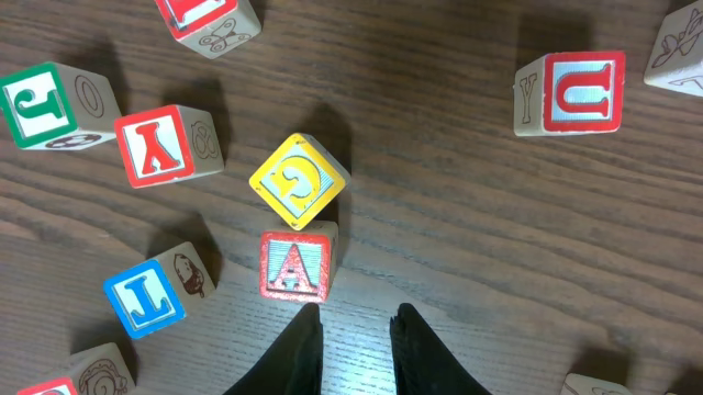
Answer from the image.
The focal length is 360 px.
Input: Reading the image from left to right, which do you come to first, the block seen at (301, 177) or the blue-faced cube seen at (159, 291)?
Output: the blue-faced cube
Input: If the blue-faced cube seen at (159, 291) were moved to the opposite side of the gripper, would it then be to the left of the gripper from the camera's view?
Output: no
